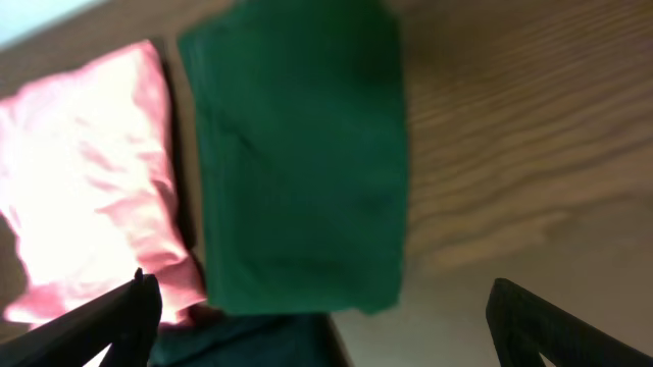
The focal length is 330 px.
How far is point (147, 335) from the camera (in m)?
0.088
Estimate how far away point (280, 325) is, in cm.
25.3
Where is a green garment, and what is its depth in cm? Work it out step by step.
Pixel: (293, 60)
Opposite edges: (201, 165), (406, 148)
Span in pixels = √((406 - 201)² + (165 - 148)²) = 206 px
Physical span ≈ 15.6 cm
Depth = focal length × physical span / span in pixels = 330 × 15.6 / 206 = 25.0 cm
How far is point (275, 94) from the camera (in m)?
0.252
